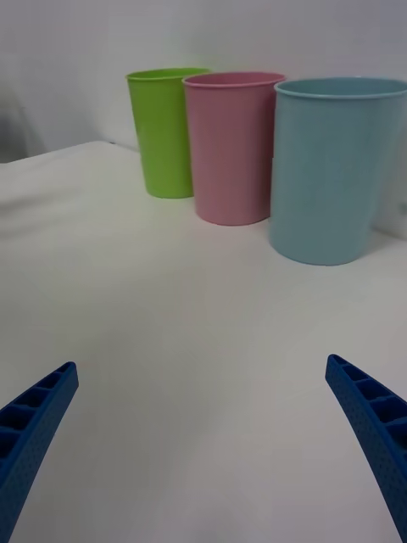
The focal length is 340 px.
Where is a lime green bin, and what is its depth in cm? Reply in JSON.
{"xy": [161, 132], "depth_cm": 61.7}
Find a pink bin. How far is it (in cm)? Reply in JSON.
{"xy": [231, 148], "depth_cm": 50.6}
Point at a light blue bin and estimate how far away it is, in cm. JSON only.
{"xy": [331, 170], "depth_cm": 39.8}
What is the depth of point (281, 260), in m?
0.493
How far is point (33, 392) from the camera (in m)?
0.121
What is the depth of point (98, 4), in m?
0.812
